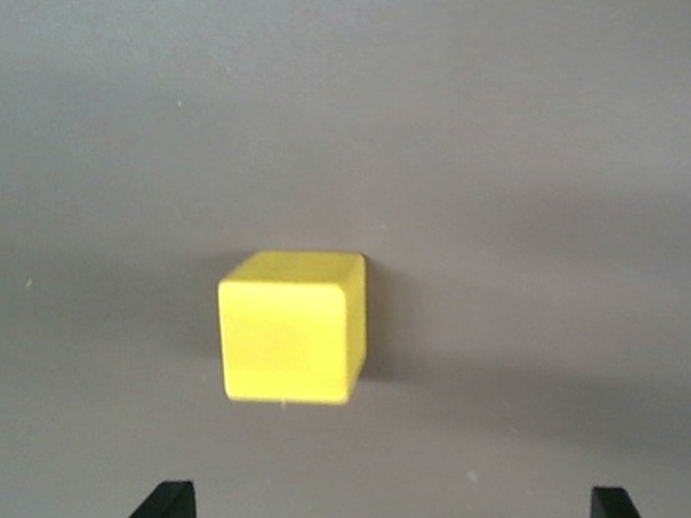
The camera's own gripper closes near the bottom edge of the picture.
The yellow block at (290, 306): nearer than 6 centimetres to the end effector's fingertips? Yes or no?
No

